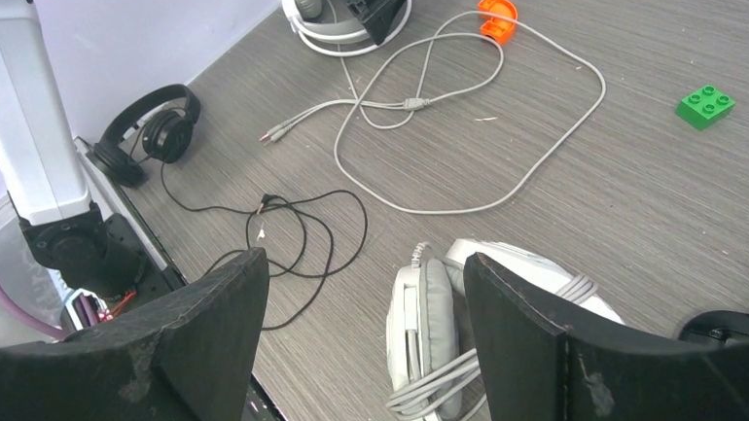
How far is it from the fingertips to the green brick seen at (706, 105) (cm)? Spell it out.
forty-three centimetres
